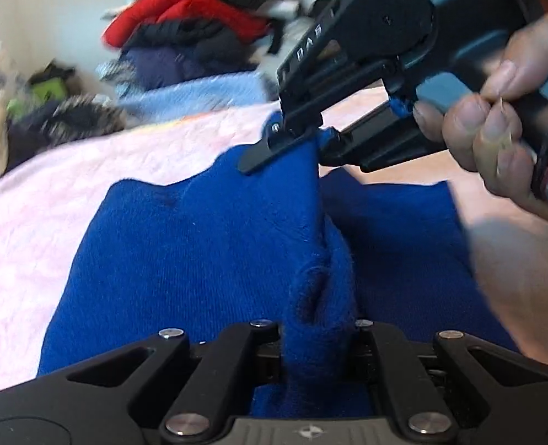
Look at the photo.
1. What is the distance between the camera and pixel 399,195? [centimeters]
About 29.8 centimeters.
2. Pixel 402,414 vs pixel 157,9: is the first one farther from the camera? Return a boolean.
False
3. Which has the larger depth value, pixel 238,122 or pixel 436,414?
Pixel 238,122.
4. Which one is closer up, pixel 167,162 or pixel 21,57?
Pixel 167,162.
